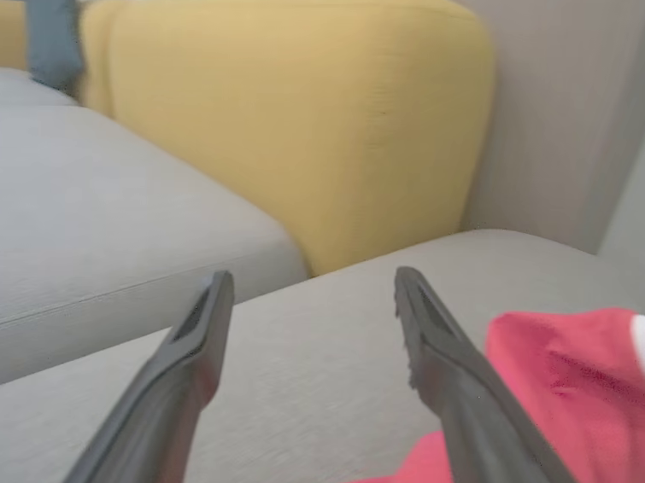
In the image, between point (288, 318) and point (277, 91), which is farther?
point (277, 91)

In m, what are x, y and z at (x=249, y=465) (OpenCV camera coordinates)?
(-0.041, 0.125, 0.228)

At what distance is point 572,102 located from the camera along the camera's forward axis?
2.090 feet

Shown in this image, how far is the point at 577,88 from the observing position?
0.627m

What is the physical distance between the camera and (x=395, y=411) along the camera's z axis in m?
0.272

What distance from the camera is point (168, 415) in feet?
0.228

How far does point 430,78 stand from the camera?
575mm

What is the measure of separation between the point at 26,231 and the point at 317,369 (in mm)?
410

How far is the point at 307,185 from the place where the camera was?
64.9 cm

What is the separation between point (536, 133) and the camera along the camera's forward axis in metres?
0.685

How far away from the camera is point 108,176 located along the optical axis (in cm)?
68.0

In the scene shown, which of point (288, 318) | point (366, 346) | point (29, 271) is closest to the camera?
point (366, 346)

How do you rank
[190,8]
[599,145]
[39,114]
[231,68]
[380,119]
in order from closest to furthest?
[380,119] < [599,145] < [231,68] < [190,8] < [39,114]

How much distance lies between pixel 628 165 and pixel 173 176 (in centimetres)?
82.4

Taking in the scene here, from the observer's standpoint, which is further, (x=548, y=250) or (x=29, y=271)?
(x=548, y=250)

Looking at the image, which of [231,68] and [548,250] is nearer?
[548,250]

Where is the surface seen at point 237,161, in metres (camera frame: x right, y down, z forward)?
(-0.161, -0.150, 0.782)

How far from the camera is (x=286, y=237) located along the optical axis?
0.647 m

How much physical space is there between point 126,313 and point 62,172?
14.10 inches

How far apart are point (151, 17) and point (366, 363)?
1075mm

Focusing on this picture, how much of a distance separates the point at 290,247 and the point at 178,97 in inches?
20.67

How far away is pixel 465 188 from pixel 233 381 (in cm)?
59.7

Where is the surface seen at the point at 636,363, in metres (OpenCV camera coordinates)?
(0.139, 0.054, 0.183)
